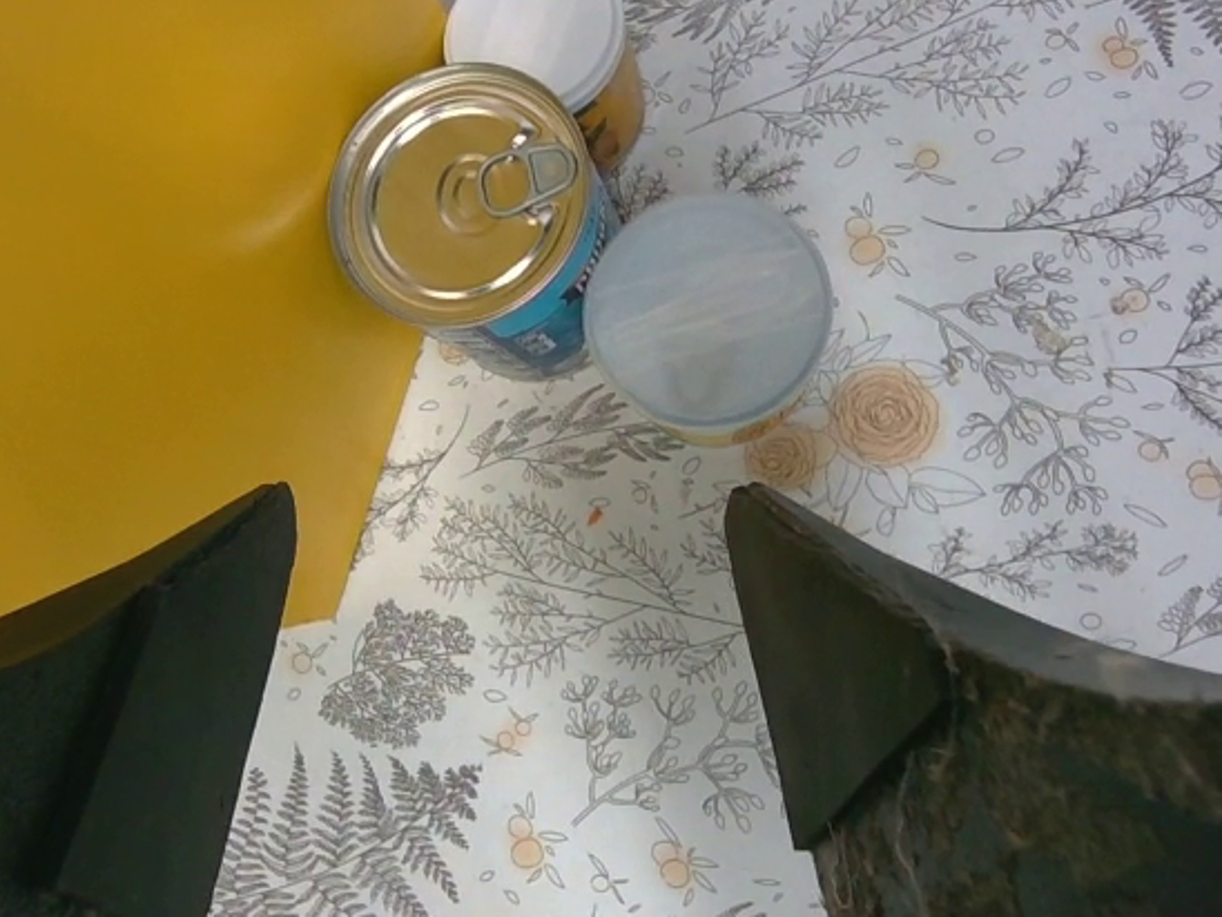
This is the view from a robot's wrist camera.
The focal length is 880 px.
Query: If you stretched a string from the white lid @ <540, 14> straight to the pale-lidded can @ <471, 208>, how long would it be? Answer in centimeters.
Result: 8.9
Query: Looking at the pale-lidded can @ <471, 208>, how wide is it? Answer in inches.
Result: 3.5
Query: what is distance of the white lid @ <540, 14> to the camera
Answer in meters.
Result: 0.310
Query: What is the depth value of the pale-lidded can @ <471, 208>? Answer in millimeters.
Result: 272
